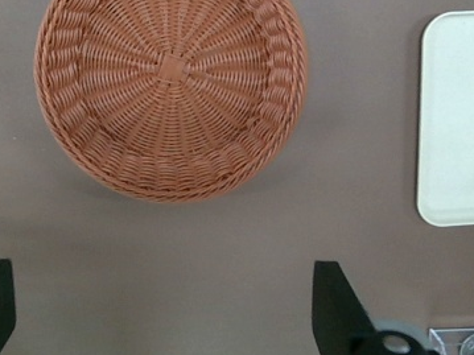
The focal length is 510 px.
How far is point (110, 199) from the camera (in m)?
0.634
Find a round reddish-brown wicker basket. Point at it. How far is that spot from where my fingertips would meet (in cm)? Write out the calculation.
Where the fingertips would meet: at (167, 268), depth: about 16.3 cm
Round reddish-brown wicker basket: at (170, 58), depth: about 58.7 cm
Ahead = object depth - fingertip depth = 58.7 - 16.3 = 42.4 cm
Right of the fingertips: about -2.7 cm
Down from the fingertips: about -10.5 cm
Straight-line distance = sqrt(ahead^2 + right^2 + down^2) = sqrt(42.4^2 + (-2.7)^2 + (-10.5)^2) = 43.8 cm
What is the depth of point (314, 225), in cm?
64.5
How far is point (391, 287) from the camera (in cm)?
66.3
